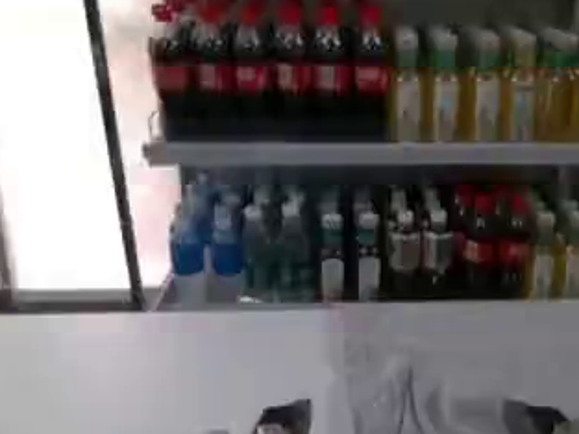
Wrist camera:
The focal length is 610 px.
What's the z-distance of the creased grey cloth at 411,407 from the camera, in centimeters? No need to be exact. 33cm
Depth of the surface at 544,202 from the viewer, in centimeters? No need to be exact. 128cm
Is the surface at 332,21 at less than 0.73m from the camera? no
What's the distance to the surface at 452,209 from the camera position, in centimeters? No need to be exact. 124cm
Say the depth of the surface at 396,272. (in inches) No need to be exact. 49in
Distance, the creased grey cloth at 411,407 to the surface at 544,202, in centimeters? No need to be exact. 108cm
